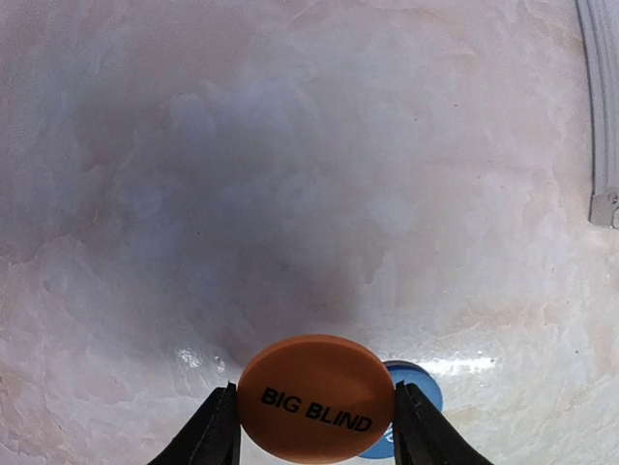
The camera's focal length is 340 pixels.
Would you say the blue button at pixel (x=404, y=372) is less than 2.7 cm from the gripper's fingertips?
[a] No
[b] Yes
a
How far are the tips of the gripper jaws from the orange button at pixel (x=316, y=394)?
0.7 cm
